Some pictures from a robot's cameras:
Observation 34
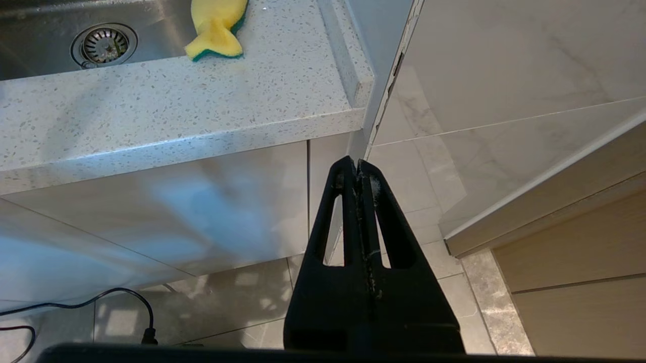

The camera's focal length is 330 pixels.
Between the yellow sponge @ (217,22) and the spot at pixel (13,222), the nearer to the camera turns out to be the yellow sponge @ (217,22).
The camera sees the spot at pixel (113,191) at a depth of 15.2 in.
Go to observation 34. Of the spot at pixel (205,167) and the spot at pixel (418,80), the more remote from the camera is the spot at pixel (205,167).
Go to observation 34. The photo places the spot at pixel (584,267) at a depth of 27.9 in.
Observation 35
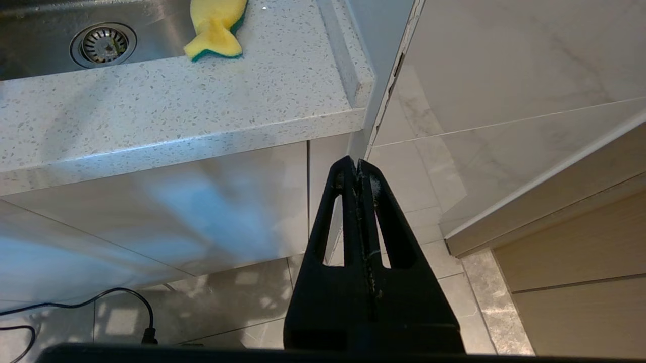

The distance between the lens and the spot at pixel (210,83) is 12.2 in.
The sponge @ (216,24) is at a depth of 12.3 in.
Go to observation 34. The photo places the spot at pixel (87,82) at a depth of 12.1 in.
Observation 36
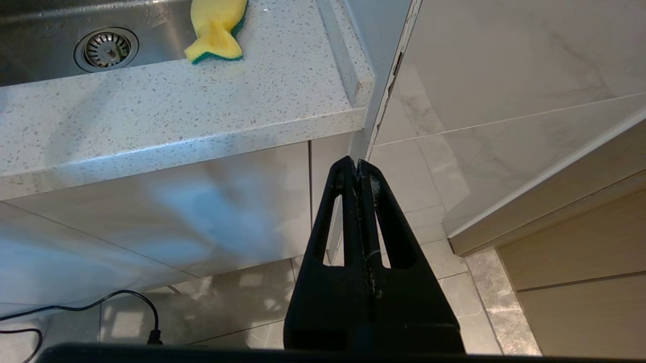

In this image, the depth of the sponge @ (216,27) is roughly 12.4 in.
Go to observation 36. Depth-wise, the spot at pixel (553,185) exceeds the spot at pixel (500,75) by 12.4 in.
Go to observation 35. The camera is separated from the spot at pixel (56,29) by 24.3 in.
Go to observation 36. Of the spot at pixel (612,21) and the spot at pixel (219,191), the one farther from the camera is the spot at pixel (219,191).
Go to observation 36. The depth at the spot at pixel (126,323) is 36.5 in.
